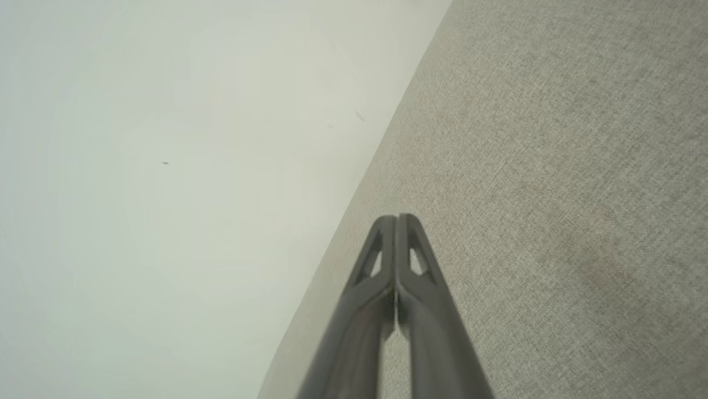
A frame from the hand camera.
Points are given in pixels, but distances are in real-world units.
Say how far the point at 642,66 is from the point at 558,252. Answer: 8.6 cm
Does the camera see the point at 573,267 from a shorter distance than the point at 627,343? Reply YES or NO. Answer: NO
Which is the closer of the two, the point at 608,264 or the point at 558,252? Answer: The point at 608,264
